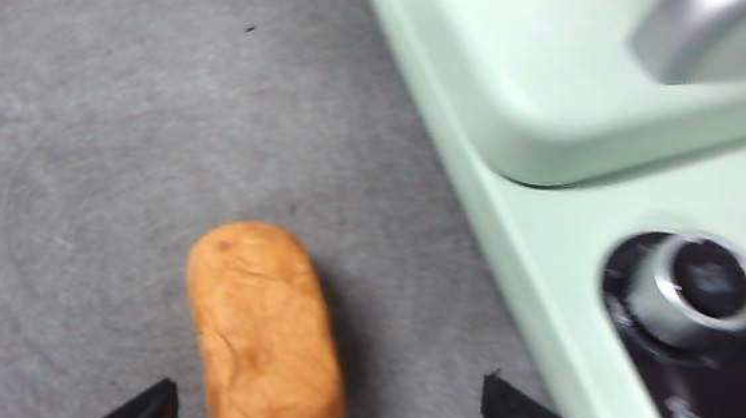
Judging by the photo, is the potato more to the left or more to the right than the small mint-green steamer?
Left

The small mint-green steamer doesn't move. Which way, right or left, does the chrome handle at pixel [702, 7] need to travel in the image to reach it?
Left

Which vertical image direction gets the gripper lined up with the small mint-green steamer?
Up

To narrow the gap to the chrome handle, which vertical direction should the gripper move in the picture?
Up

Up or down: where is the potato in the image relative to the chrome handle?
Down

